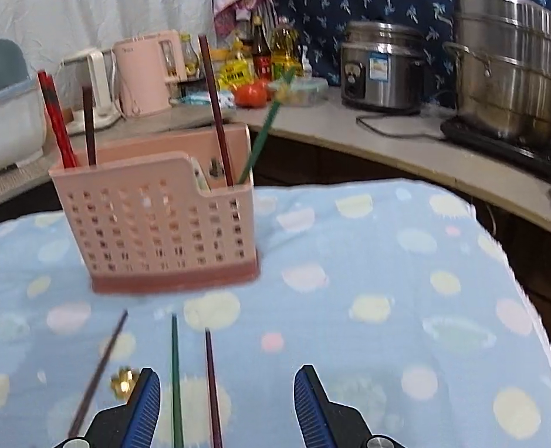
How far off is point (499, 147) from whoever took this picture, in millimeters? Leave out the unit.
662
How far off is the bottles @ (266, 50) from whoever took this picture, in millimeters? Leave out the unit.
1190
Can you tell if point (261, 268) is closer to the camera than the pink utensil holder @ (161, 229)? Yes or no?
no
